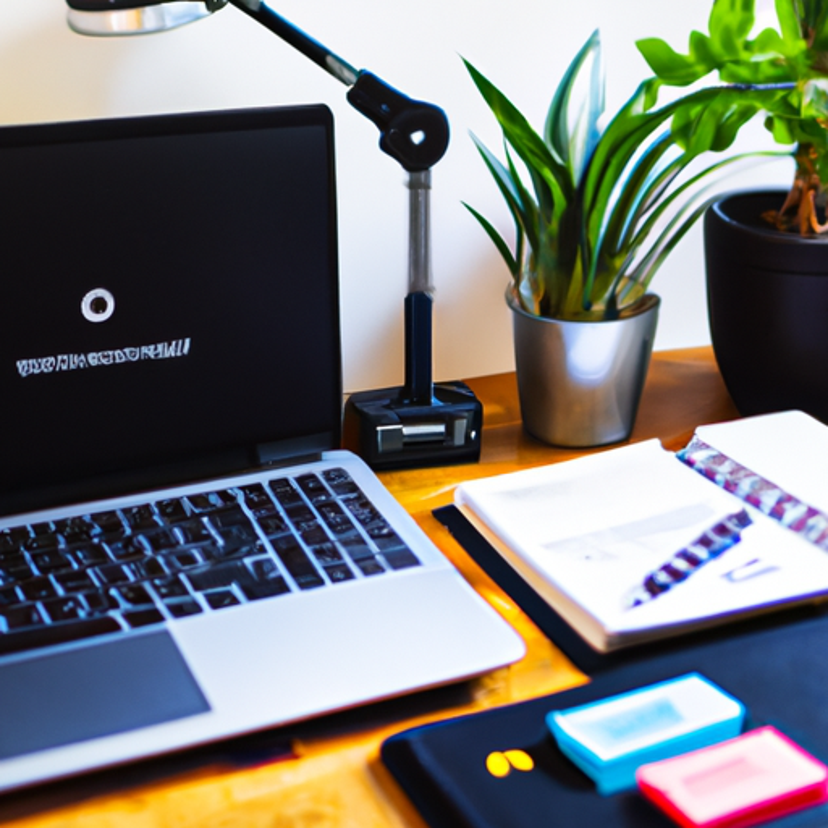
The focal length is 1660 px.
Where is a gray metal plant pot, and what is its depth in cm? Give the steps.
Position in the image: (582, 374)
Edges: (521, 416), (660, 303)
Span in the image = √((660 - 521)² + (416 - 303)²) = 179 px
Actual span ≈ 13.2 cm
Distance from the camera = focal length · actual span / span in the image = 1660 · 13.2 / 179 = 122.4 cm
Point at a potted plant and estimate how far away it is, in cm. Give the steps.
Position in the image: (595, 236)
Edges: (557, 443), (599, 36)
Span in the image = √((599 - 557)² + (443 - 36)²) = 409 px
Actual span ≈ 29.9 cm
Distance from the camera = focal length · actual span / span in the image = 1660 · 29.9 / 409 = 121.4 cm
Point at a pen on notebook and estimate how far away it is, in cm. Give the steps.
Position in the image: (691, 558)
Edges: (628, 605), (749, 516)
Span in the image = √((749 - 628)² + (605 - 516)²) = 150 px
Actual span ≈ 9.5 cm
Distance from the camera = focal length · actual span / span in the image = 1660 · 9.5 / 150 = 105.1 cm
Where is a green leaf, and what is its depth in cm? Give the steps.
Position in the image: (526, 143)
Edges: (468, 62), (566, 199)
Span in the image = √((566 - 468)² + (199 - 62)²) = 168 px
Actual span ≈ 12.0 cm
Distance from the camera = focal length · actual span / span in the image = 1660 · 12.0 / 168 = 118.6 cm
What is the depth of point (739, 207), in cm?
131.3
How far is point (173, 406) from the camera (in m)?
1.120
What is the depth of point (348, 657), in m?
0.961
